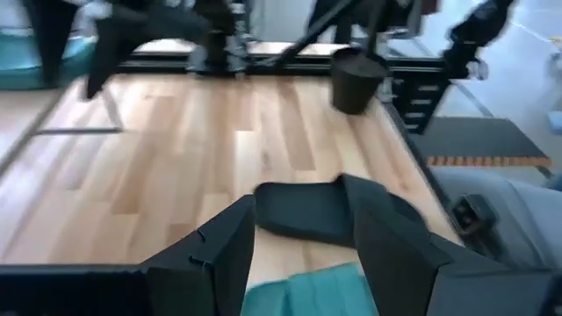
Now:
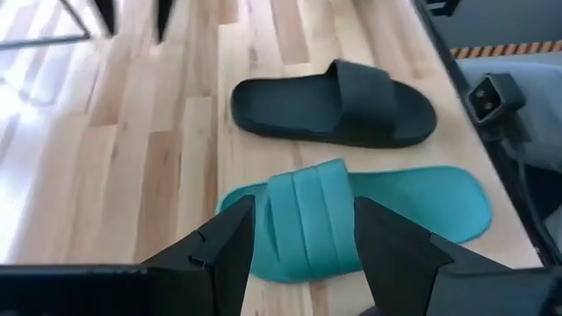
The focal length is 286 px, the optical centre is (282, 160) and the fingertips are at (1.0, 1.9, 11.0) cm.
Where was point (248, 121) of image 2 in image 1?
[265, 220]
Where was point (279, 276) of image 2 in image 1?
out of view
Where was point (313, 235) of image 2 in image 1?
out of view
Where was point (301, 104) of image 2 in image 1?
[311, 207]
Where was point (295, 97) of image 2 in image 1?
[306, 201]
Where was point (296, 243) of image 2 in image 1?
out of view
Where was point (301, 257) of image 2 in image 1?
out of view
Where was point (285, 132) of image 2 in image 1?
[297, 232]
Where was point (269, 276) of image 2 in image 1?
out of view
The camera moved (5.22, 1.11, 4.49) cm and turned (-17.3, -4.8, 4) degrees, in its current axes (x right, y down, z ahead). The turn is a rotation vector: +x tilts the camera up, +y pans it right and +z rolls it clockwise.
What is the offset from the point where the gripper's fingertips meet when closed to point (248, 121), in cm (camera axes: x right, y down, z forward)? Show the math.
In image 1: (265, 220)
Lens distortion: small
Corrected for the turn = (265, 220) rotated by (17.3, 4.8, -4) degrees = (290, 133)
Disparity in x = 290 − 248 = 42 px
Pixels from centre = 290 − 282 = 8 px
Depth = (focal length × move right − pixels from centre × move ahead) / disparity = (286 × 5.22 − 8 × 4.49) / 42 = (1492.92 − 35.92) / 42 = 1457 / 42 = 34.7 cm
Right of the camera = (x − centre x) × depth / focal length = (248 − 282) × 34.7 / 286 = -4.1 cm
Down from the camera = (y − centre y) × depth / focal length = (121 − 160) × 34.7 / 286 = -4.7 cm
From the fingertips = (right, down, depth) − fingertips = (-4.1, -4.7, 34.7) − (1.0, 1.9, 11.0) = (-5.1, -6.6, 23.7) cm
Between the fingers? no
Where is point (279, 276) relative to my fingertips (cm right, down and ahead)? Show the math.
In image 1: out of view, so can't triangulate
Depth ≈ 27.4 cm
Right of the camera = (x − centre x) × depth / focal length = (279 − 282) × 27.4 / 286 = -0.3 cm
Down from the camera = (y − centre y) × depth / focal length = (276 − 160) × 27.4 / 286 = 11.1 cm
From the fingertips = (right, down, depth) − fingertips = (-0.3, 11.1, 27.4) − (1.0, 1.9, 11.0) = (-1.3, 9.2, 16.4) cm
Between the fingers? no
